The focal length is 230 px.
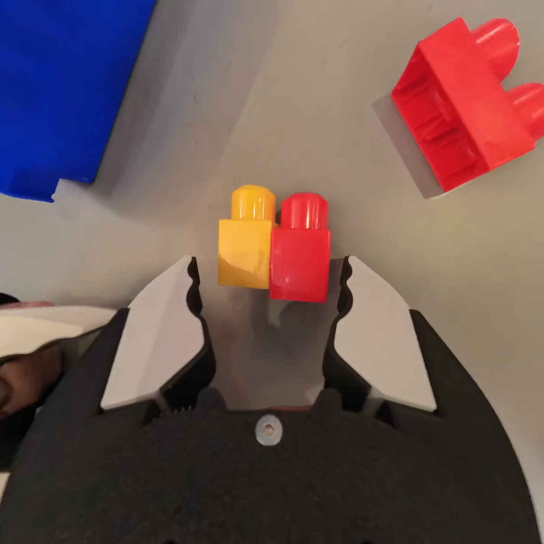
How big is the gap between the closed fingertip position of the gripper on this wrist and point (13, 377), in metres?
0.187

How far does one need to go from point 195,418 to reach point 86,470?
0.022 meters

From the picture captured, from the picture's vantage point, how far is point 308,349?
0.157 metres

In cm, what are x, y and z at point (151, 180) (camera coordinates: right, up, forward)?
(-9.1, 7.0, 17.4)

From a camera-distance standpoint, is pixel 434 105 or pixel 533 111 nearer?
pixel 533 111

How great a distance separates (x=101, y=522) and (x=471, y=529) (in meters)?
0.061

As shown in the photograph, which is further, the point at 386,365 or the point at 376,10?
the point at 376,10

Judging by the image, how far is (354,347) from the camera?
0.237 ft

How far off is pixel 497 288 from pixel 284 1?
0.211m

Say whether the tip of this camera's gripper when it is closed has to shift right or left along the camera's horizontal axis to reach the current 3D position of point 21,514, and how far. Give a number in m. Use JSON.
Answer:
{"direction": "left", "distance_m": 0.045}

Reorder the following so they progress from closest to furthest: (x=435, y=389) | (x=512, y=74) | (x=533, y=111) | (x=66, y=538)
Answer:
(x=66, y=538), (x=435, y=389), (x=533, y=111), (x=512, y=74)

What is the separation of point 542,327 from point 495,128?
108 millimetres

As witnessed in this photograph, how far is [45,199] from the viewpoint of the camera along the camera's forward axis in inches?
6.25

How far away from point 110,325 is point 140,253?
4.69 inches

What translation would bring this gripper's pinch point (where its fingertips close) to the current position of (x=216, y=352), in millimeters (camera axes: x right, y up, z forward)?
(-42, -71, 31)

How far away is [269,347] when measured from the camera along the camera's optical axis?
164mm

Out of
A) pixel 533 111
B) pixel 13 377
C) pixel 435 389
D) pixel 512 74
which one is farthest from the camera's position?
pixel 13 377

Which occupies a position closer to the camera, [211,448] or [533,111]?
[211,448]

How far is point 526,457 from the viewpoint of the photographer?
0.130m

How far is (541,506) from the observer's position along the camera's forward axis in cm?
13.1

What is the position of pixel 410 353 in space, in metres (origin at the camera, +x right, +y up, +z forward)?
(0.043, -0.025, 0.071)

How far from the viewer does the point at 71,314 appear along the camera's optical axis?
128 mm

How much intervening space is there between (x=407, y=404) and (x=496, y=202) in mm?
130

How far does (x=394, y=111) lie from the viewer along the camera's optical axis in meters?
0.131

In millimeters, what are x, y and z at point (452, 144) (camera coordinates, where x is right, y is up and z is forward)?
(95, 67, 120)

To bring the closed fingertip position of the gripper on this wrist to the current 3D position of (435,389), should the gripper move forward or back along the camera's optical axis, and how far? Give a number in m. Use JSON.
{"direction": "back", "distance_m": 0.082}

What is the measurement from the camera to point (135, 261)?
18.4cm
